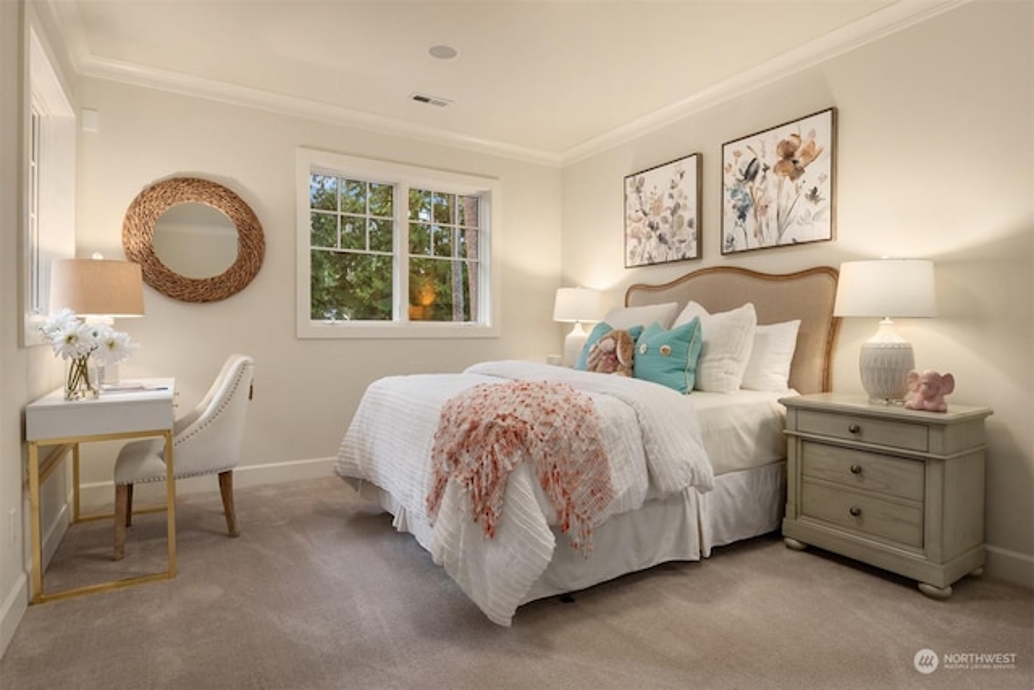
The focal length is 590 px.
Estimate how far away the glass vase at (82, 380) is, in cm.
239.5
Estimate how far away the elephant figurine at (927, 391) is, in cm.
235.5
